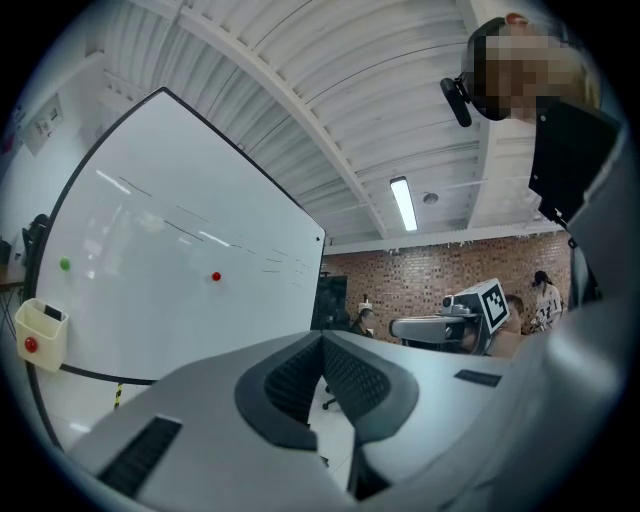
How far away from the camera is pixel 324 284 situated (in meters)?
3.205

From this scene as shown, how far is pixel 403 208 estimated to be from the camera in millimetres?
2155

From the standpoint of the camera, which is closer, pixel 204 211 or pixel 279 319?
pixel 204 211

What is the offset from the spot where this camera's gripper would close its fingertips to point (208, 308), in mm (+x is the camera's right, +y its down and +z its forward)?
(-428, 157, 351)

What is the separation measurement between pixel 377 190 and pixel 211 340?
2935mm

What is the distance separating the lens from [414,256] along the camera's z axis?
3.149 m

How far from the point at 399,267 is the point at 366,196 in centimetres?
180.5

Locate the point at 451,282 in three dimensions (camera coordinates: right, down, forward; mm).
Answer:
(2632, 634, 2520)

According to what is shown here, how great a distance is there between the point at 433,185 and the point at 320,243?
2.399 meters

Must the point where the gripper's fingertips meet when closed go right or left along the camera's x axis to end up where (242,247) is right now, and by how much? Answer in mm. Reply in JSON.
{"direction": "left", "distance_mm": 357}

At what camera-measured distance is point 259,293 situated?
673mm

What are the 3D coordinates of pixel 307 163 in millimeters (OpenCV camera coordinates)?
(-244, -1412, 2216)

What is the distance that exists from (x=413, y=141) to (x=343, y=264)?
3.203m

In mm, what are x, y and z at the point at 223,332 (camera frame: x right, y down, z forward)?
(-393, 321, 495)

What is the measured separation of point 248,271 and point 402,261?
11.235ft

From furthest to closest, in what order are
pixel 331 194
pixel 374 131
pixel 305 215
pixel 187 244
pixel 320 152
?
pixel 331 194 → pixel 320 152 → pixel 374 131 → pixel 305 215 → pixel 187 244

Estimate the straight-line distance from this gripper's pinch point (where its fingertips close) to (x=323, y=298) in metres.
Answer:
3.100

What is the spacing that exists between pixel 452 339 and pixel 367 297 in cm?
327.4

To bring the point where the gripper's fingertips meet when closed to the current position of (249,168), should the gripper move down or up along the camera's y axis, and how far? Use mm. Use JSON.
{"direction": "up", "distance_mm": 462}

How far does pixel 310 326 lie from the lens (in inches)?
39.57

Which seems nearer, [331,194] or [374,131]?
[374,131]

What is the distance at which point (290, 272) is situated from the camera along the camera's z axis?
874 millimetres

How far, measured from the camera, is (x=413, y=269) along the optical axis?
306.7cm

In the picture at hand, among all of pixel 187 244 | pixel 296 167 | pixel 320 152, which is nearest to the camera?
pixel 187 244

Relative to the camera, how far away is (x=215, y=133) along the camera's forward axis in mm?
475

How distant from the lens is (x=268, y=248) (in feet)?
2.428
